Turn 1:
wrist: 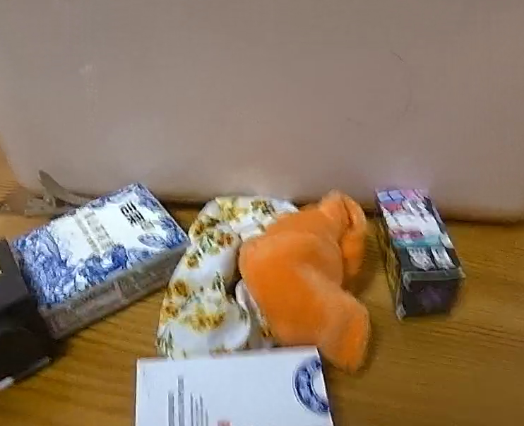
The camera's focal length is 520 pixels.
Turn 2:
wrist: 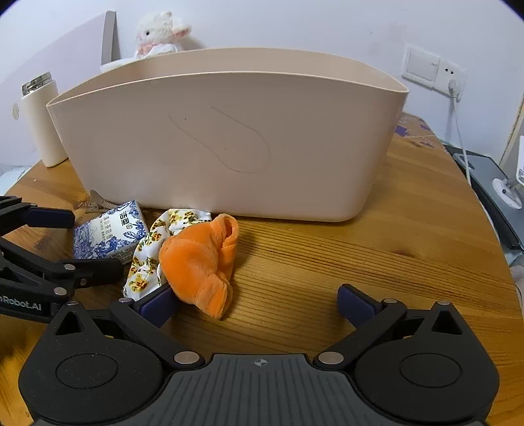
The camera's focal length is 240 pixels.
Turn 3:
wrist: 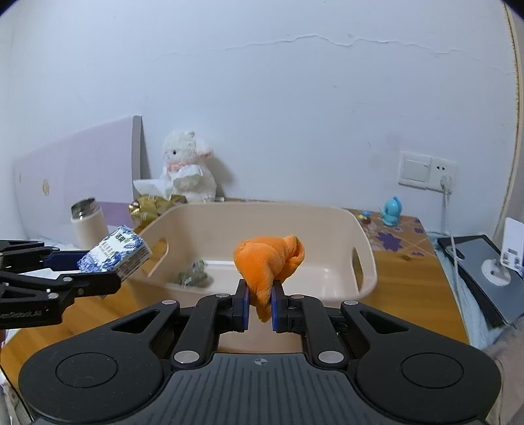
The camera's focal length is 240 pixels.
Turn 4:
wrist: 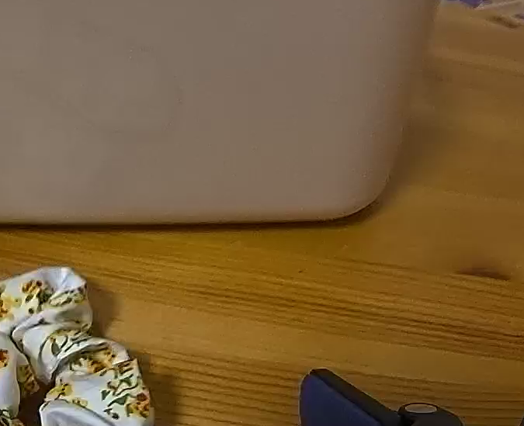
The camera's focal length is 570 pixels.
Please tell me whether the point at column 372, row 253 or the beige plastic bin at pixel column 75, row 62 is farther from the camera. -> the point at column 372, row 253
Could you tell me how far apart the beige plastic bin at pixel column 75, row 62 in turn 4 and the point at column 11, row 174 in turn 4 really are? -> about 54 mm
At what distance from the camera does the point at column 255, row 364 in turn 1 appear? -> about 153 mm
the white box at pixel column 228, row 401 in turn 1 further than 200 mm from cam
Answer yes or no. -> no
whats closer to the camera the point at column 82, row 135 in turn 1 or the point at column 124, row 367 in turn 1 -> the point at column 124, row 367 in turn 1
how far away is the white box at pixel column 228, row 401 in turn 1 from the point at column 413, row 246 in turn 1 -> about 86 mm
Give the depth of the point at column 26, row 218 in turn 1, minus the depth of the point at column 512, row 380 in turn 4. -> 67 mm
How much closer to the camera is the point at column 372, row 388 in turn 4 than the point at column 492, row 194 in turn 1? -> 38 mm
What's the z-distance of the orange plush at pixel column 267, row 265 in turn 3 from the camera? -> about 135 mm
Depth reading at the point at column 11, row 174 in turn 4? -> about 186 mm
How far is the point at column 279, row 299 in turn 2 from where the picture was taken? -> about 151 mm
